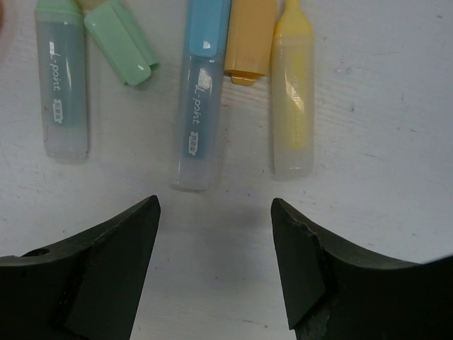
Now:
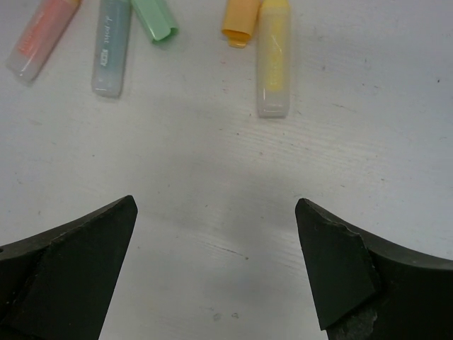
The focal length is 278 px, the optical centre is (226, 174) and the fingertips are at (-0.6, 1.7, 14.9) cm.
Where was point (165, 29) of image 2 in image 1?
[142, 70]
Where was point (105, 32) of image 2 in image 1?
[53, 73]
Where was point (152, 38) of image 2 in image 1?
[124, 81]
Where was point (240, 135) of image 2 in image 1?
[251, 196]
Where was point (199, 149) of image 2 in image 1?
[202, 216]
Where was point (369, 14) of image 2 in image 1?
[410, 37]
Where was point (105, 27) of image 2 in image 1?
[52, 67]
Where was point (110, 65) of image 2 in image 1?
[68, 121]
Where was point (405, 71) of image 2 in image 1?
[448, 109]
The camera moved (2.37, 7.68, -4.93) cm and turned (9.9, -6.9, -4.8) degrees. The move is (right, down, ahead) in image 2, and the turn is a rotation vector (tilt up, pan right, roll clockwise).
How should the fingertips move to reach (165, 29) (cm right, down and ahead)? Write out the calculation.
Match in image 1: (142, 70)
Lens distortion: small
Corrected for the turn = (142, 70) rotated by (-9.9, 6.9, 4.8) degrees = (187, 119)
Parallax in y = 119 - 29 = 90 px
Pixels from centre = 119 - 174 = -55 px
Depth = (focal length * move down - pixels from centre * move ahead) / parallax = (278 * 7.68 - (-55) * (-4.93)) / 90 = (2135.04 - 271.15) / 90 = 1863.89 / 90 = 20.7 cm
Right of the camera = (x - centre x) * depth / focal length = (165 - 226) * 20.7 / 278 = -4.5 cm
Down from the camera = (y - centre y) * depth / focal length = (29 - 174) * 20.7 / 278 = -10.8 cm
Offset = (right, down, depth) - fingertips = (-4.5, -10.8, 20.7) - (-0.6, 1.7, 14.9) = (-3.9, -12.5, 5.8) cm
Would the fingertips close on that exact spot? no
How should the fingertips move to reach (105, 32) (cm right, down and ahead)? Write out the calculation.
Match in image 1: (53, 73)
Lens distortion: small
Corrected for the turn = (53, 73) rotated by (-9.9, 6.9, 4.8) degrees = (109, 118)
Parallax in y = 118 - 32 = 86 px
Pixels from centre = 118 - 174 = -56 px
Depth = (focal length * move down - pixels from centre * move ahead) / parallax = (278 * 7.68 - (-56) * (-4.93)) / 86 = (2135.04 - 276.08) / 86 = 1858.96 / 86 = 21.6 cm
Right of the camera: about -9.5 cm
Down from the camera: about -11.2 cm
Offset = (right, down, depth) - fingertips = (-9.5, -11.2, 21.6) - (-0.6, 1.7, 14.9) = (-8.9, -12.9, 6.7) cm
Would the fingertips close on that exact spot? no
